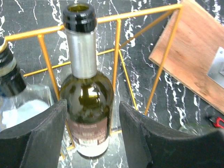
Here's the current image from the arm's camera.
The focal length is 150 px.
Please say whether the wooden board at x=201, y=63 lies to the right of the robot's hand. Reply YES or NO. YES.
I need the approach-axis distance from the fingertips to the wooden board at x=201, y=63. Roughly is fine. 9 in.
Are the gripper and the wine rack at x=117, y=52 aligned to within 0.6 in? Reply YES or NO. NO.
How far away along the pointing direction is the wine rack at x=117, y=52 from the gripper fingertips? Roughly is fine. 3 in.
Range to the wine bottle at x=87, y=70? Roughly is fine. 6 in.
